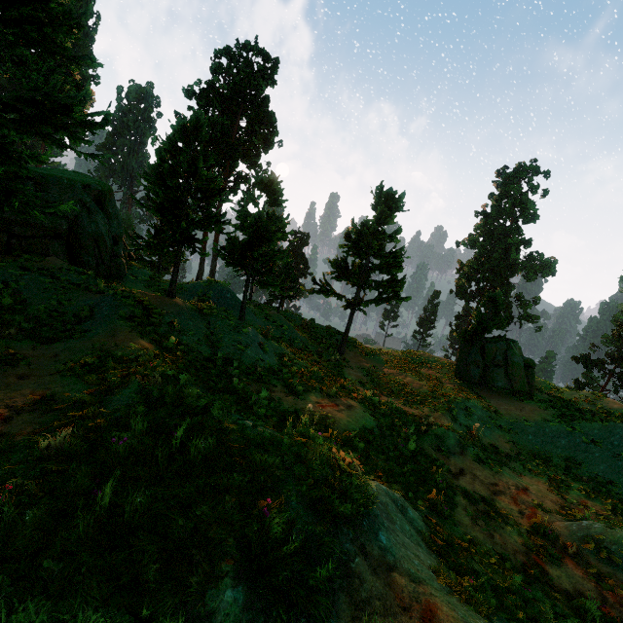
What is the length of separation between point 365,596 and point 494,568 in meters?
5.16

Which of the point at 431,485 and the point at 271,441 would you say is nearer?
the point at 271,441

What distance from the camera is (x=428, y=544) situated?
18.2 ft

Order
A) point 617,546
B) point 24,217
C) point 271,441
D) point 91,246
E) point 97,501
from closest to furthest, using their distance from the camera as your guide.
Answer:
1. point 97,501
2. point 271,441
3. point 617,546
4. point 24,217
5. point 91,246

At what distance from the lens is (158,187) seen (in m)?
10.2

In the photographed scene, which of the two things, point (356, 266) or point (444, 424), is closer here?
point (444, 424)

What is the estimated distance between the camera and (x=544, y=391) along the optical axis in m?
20.9

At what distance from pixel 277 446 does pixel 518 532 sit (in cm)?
815

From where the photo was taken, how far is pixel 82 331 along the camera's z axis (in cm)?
877

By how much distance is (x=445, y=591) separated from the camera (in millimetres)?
3820

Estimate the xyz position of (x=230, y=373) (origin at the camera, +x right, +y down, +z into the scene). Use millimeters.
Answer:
(-2493, 1896, 9555)

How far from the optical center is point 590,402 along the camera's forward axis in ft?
62.5

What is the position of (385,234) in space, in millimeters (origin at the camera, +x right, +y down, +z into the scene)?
(4624, -4806, 19344)

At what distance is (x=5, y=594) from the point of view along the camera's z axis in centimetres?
221

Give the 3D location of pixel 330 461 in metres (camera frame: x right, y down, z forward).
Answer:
(0.26, 2.02, 4.19)

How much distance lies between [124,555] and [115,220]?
16.5 meters

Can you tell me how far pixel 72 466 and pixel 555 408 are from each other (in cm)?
2342

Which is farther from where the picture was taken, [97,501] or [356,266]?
[356,266]

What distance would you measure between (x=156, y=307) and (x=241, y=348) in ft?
10.4

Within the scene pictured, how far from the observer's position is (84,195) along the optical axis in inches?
531

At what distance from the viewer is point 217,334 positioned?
11.4m

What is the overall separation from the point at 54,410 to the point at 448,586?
636 cm

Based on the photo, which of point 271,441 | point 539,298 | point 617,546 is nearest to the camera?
point 271,441
